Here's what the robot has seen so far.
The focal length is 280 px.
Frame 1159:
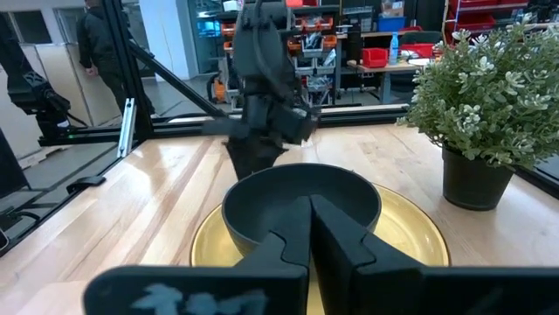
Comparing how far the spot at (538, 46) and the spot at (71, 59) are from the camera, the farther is the spot at (71, 59).
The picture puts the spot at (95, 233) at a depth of 0.37 m.
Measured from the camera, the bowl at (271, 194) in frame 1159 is 0.33 m away.
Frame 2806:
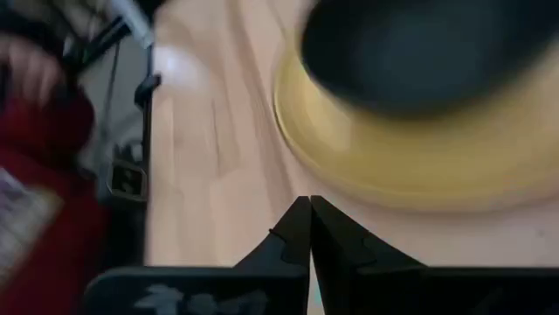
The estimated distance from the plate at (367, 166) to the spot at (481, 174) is 0.07 m.
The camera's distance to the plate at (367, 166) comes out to 0.21 m.
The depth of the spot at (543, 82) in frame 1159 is 0.27 m.
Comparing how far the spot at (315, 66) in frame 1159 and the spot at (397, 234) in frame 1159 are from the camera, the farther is the spot at (315, 66) in frame 1159.
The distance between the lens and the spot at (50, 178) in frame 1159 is 2.44 m.
